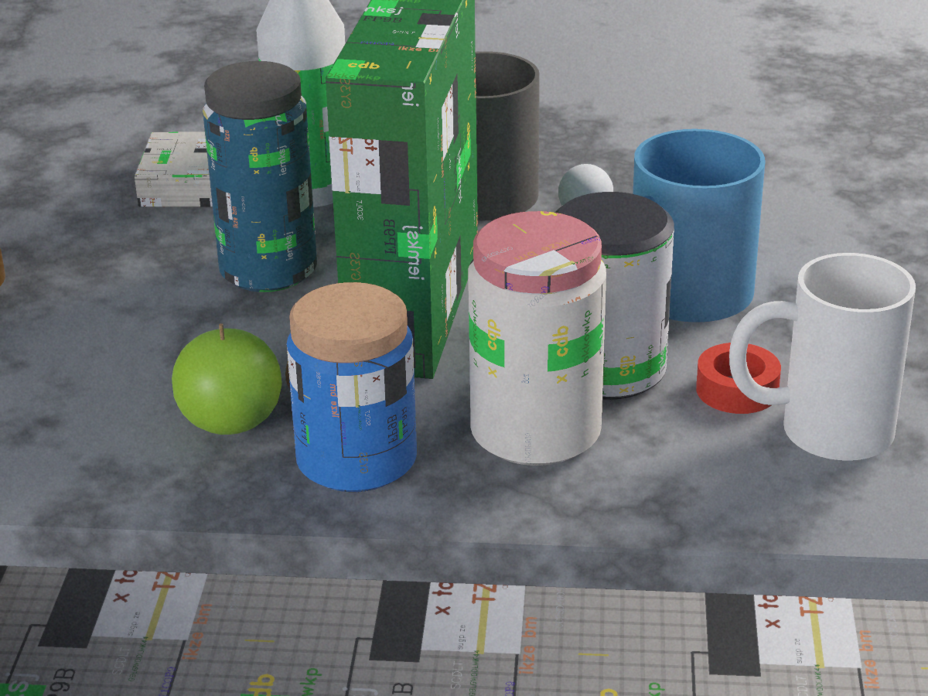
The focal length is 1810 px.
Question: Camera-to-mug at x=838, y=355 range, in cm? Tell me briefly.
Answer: The camera is 102.3 cm from the mug at x=838, y=355.

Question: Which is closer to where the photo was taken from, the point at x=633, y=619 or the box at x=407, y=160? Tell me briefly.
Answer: Should be the box at x=407, y=160.

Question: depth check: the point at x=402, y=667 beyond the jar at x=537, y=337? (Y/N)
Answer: Y

